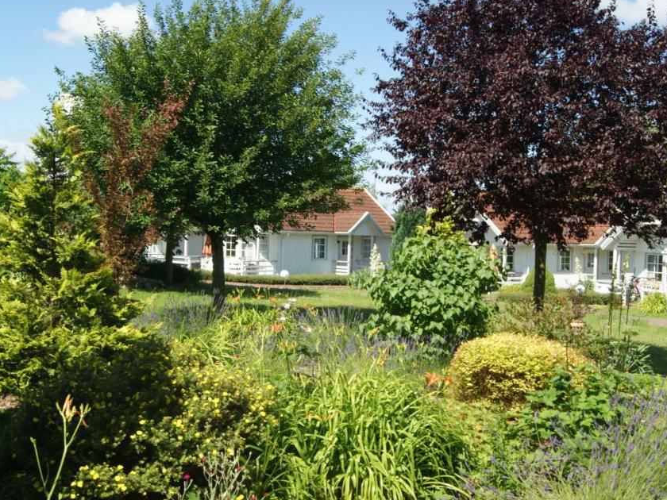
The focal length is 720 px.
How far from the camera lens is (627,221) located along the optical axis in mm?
11109

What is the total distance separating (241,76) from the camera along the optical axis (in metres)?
15.6

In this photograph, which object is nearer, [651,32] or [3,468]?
[3,468]

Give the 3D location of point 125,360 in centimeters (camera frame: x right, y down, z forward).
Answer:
(-150, 80, 516)

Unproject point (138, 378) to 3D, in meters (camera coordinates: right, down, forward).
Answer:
(-1.30, 0.86, 4.80)

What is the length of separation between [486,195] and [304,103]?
22.7 ft

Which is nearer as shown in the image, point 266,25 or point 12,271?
point 12,271

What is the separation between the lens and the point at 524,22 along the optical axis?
10.7 metres

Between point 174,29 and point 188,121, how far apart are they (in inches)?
111

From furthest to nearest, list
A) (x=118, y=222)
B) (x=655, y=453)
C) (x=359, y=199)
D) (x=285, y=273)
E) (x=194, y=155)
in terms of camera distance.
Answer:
(x=359, y=199)
(x=285, y=273)
(x=194, y=155)
(x=118, y=222)
(x=655, y=453)

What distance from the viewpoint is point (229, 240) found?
711 inches

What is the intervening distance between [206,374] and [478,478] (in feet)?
6.43

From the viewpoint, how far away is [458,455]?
5.10m

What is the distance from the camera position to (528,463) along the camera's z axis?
4.39m

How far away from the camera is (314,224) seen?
122 ft

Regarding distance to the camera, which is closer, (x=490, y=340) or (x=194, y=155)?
(x=490, y=340)

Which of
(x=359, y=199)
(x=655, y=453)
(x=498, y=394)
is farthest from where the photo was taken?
(x=359, y=199)

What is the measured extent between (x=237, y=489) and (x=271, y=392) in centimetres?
96

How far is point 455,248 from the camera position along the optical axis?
9.99 meters

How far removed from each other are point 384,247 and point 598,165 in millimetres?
34823

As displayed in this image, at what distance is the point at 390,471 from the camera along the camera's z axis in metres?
4.66

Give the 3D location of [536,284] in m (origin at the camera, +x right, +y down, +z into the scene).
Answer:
(3.35, 0.57, 11.80)

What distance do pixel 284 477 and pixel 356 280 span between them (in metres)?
25.3
